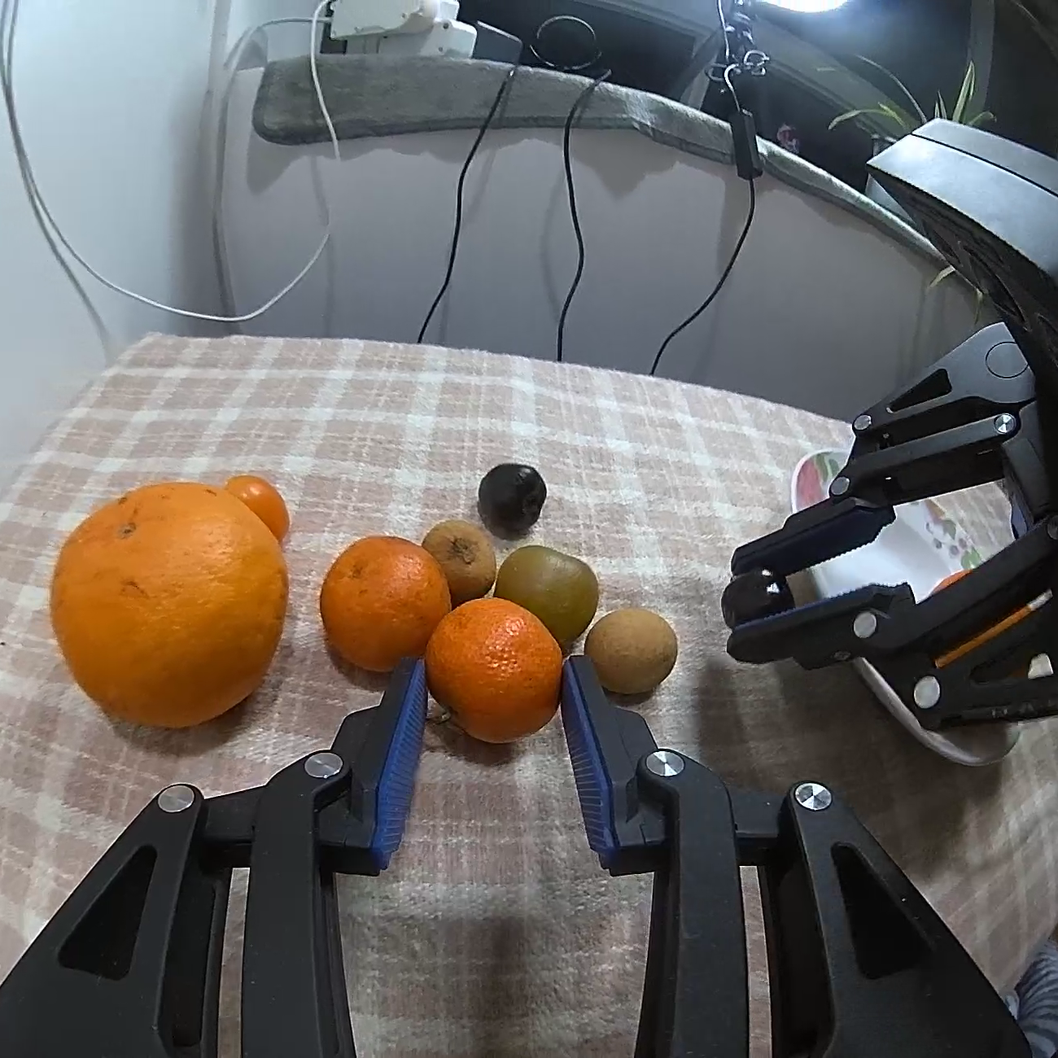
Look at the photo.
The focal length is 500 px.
Going straight from the tabletop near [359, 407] to the tan kiwi near [628, 649] covers 17 centimeters.
The width of the mandarin is 3 centimeters.
A straight line from the mandarin near [496, 669] to the big orange near [167, 602] would be 8 centimeters long.
The distance from the smaller brown fruit near [461, 556] to the green-brown kiwi near [546, 591] is 3 centimeters.
Between the tabletop and the big orange, the greater distance from the camera belongs to the tabletop.
